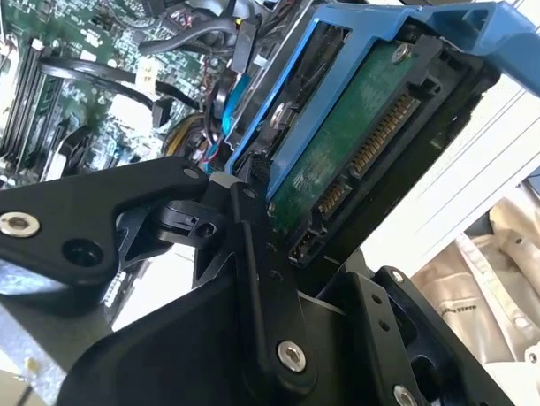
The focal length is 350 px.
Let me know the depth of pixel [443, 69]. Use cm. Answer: 8.3 cm
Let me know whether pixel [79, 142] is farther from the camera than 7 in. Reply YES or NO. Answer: YES
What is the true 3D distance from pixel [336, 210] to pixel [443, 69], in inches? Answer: 1.8 in
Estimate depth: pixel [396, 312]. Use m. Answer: 0.110 m
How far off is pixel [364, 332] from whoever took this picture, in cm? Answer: 8.1 cm
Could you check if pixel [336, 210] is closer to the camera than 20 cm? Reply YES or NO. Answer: YES
